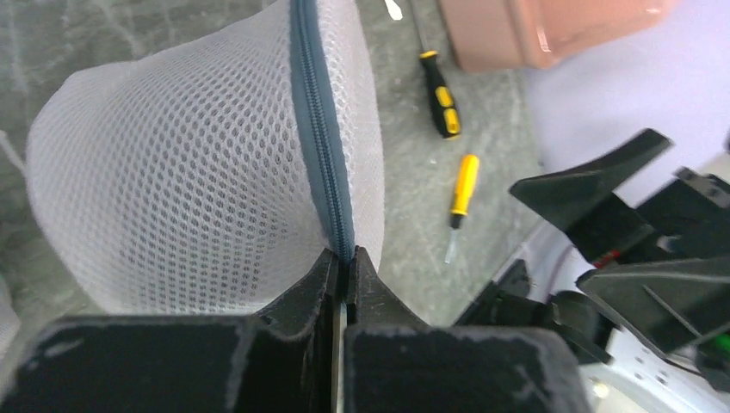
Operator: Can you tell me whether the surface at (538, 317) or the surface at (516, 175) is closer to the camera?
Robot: the surface at (538, 317)
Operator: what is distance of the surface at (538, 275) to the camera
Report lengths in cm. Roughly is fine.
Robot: ~65 cm
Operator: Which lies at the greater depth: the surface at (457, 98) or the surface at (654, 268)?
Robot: the surface at (457, 98)
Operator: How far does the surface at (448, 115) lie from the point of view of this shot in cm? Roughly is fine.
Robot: ~43 cm
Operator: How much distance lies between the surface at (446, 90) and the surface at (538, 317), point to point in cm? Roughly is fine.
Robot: ~31 cm
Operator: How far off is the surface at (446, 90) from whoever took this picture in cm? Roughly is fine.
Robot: ~42 cm
